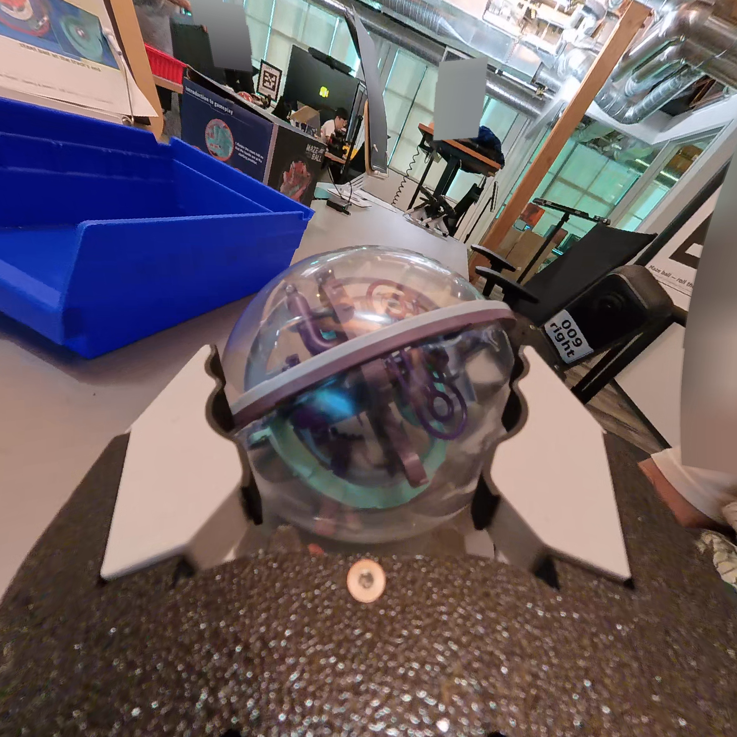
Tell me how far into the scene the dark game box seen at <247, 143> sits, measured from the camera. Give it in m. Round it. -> about 0.48 m
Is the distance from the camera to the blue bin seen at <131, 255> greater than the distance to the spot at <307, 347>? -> yes
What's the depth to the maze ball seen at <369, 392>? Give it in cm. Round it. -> about 11 cm
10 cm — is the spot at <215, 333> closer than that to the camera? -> no
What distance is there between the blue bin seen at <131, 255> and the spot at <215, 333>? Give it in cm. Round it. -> about 11 cm
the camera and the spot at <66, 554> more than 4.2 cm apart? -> yes
